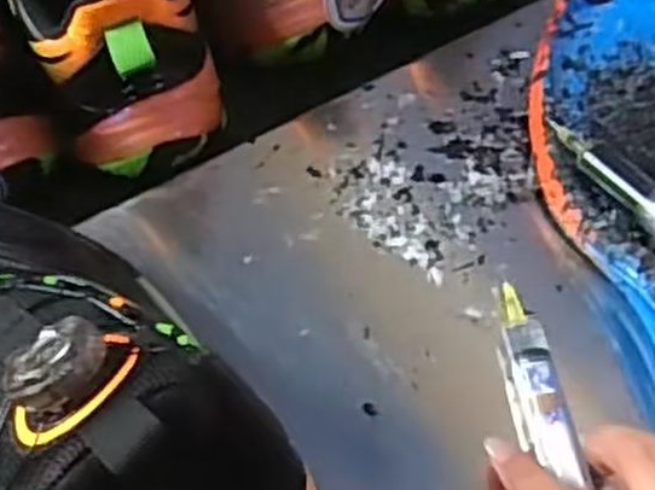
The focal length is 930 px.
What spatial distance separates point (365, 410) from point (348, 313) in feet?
0.141

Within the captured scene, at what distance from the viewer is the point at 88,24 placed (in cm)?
36.5

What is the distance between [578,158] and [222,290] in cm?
15.9

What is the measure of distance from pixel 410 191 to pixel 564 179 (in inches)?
2.73

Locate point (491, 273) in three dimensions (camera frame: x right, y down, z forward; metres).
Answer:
(0.070, 0.012, 0.396)

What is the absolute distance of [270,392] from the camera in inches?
14.66

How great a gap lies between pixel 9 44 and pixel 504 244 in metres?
0.240

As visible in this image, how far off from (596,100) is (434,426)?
0.163m

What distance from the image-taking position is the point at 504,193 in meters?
0.418

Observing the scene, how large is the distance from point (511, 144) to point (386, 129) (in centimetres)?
5.9

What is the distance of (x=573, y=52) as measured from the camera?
427 mm

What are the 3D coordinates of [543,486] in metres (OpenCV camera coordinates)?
(0.073, 0.082, 0.313)

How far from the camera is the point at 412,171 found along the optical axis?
425 mm

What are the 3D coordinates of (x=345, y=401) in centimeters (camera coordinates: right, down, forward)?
(0.7, 6.2, 37.0)

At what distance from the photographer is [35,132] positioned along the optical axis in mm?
432

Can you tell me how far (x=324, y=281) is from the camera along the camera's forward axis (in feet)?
1.304

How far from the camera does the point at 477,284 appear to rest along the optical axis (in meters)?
0.394

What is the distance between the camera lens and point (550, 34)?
1.391 ft
